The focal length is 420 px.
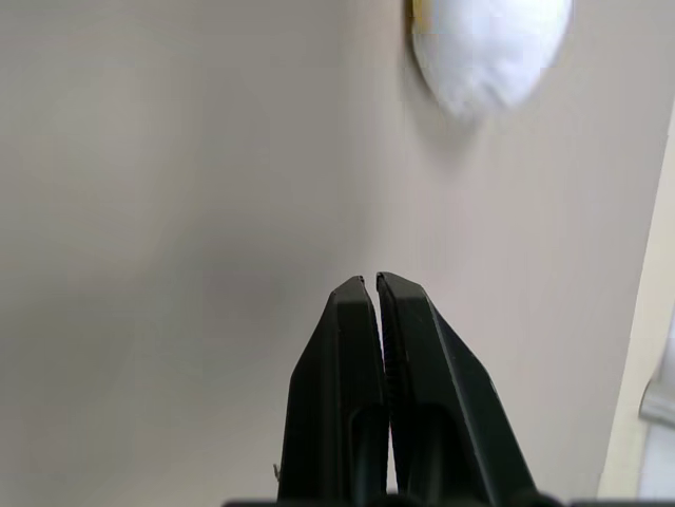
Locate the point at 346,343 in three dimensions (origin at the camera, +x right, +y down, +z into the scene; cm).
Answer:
(0.3, 1.6, 7.2)

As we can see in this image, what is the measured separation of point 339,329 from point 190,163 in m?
0.055

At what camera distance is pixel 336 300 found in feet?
0.273

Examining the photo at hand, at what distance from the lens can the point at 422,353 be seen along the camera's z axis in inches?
2.68

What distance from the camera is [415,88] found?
14.2 cm

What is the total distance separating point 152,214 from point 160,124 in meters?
0.020

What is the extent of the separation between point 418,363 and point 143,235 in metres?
0.067

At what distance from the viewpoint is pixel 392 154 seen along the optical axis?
143mm

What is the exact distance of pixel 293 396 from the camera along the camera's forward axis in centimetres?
6.8

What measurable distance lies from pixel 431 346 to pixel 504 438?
17 millimetres

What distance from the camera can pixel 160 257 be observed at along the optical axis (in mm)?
98

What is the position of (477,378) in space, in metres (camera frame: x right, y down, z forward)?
(0.025, 0.021, 0.070)

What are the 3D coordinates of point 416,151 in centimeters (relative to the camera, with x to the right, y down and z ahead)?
(3.1, -3.6, 15.0)

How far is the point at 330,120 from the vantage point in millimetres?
124

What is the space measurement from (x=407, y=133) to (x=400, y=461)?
4.25 inches

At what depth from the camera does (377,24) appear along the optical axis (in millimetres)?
127

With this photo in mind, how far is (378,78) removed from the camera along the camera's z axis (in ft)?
0.435

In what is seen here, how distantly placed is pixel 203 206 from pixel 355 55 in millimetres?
66
